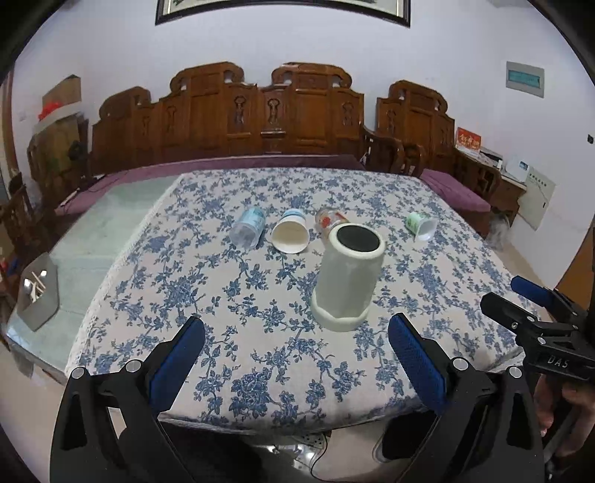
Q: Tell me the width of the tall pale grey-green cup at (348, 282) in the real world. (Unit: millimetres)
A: 75 millimetres.
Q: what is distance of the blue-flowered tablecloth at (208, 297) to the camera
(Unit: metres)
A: 0.346 metres.
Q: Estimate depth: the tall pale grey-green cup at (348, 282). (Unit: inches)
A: 10.2 inches.
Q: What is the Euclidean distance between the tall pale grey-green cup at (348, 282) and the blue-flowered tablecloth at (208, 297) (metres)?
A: 0.224 metres.
